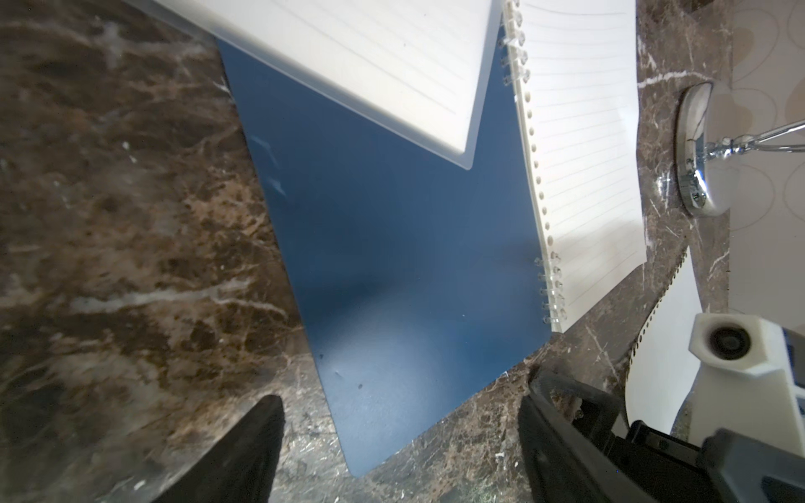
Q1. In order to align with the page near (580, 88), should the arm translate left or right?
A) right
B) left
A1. A) right

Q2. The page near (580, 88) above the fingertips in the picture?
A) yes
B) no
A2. A) yes

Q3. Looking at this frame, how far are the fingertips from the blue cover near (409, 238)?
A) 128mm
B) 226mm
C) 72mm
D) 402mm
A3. C) 72mm

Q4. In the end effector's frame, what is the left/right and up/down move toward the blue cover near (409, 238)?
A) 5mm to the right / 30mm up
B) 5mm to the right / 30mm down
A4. A) 5mm to the right / 30mm up

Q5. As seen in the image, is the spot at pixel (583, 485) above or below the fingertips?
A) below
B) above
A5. A) below

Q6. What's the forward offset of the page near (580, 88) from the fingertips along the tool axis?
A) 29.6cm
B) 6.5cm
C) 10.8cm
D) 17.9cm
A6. D) 17.9cm

